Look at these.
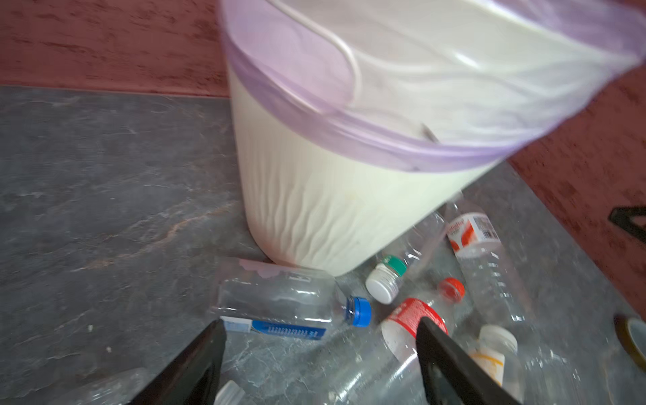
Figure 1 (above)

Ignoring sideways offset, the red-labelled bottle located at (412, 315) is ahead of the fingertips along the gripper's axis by 119 millimetres.
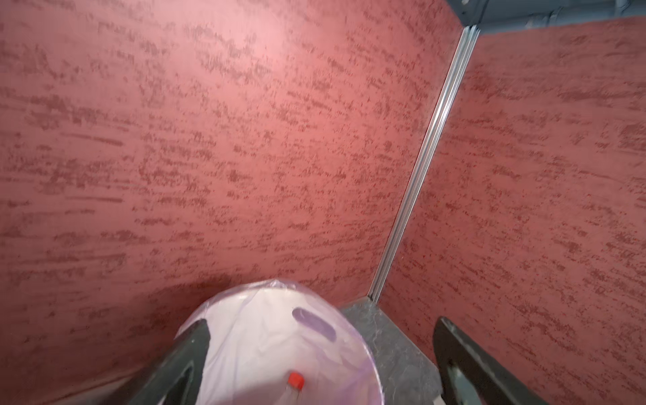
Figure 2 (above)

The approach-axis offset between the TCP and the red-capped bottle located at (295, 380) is 174 millimetres.
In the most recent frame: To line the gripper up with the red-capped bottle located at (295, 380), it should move 43 millimetres to the left and 374 millimetres down.
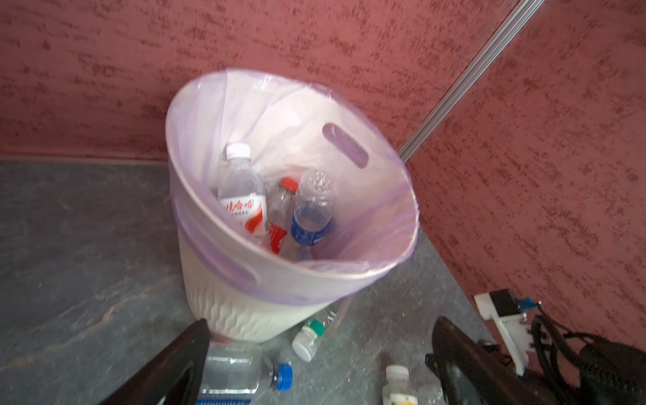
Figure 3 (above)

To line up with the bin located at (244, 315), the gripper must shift left.
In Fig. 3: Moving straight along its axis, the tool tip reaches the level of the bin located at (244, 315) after 104 millimetres.
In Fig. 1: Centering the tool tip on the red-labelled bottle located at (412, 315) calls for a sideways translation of 111 millimetres to the right.
